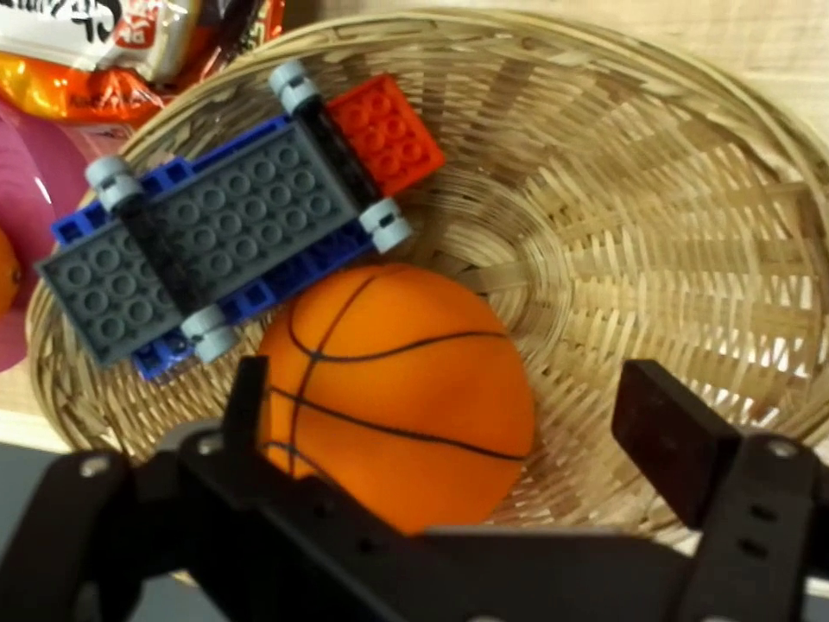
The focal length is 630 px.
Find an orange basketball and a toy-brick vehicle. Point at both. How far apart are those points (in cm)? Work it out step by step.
Orange basketball: pixel (405, 379), depth ≈ 16.1 cm
Toy-brick vehicle: pixel (224, 225), depth ≈ 16.9 cm
Difference in the image plane ≈ 6.2 cm
Depth difference = 16.9 - 16.1 = 0.8 cm
Straight-line distance = √(difference in the image plane² + depth difference²) = √(6.2² + 0.8²) = 6.3 cm
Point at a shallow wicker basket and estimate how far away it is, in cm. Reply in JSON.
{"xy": [749, 102], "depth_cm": 13.9}
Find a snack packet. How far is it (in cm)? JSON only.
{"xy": [77, 78], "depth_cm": 21.5}
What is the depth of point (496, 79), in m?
0.18
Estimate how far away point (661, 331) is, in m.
0.19
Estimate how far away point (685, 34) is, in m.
0.20
